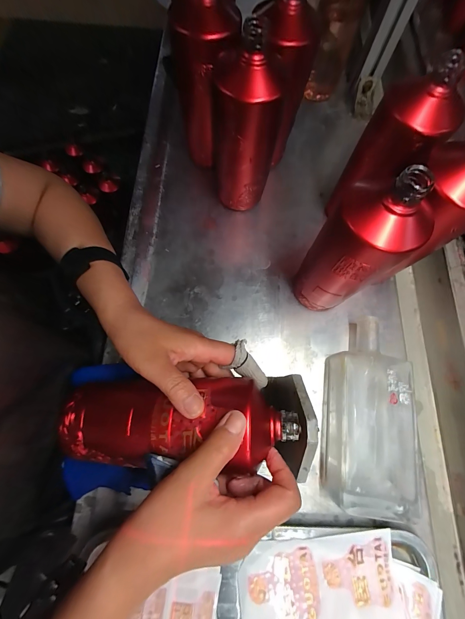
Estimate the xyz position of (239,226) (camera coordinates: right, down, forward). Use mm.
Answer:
(12, -134, 430)

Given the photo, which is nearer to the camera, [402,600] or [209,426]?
[209,426]

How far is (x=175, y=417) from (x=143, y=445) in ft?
0.140

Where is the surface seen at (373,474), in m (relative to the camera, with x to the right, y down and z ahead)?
(0.156, 0.183, 0.294)

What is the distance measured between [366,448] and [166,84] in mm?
682

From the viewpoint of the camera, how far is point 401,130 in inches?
11.34

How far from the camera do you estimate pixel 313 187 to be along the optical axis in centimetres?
46.5

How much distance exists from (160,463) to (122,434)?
4.9 centimetres

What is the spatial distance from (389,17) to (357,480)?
2.450ft

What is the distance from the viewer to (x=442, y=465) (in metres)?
0.371

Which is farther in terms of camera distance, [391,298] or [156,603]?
[391,298]

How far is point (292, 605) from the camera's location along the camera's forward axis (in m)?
0.289

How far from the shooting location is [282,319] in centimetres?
38.8

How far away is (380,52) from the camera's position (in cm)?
49.9

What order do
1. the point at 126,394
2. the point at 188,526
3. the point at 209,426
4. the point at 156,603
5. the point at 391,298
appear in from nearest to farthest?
the point at 188,526 < the point at 209,426 < the point at 126,394 < the point at 156,603 < the point at 391,298

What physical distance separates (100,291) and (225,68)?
0.280 metres

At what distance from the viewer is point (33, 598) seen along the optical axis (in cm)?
20.4

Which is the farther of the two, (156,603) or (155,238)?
(155,238)

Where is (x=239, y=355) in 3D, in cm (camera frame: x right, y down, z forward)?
(0.6, 4.5, 26.1)

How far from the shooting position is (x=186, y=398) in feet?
0.706

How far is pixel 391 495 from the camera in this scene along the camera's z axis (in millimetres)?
286

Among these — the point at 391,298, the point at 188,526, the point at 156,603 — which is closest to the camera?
the point at 188,526

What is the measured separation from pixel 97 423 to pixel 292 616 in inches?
11.66
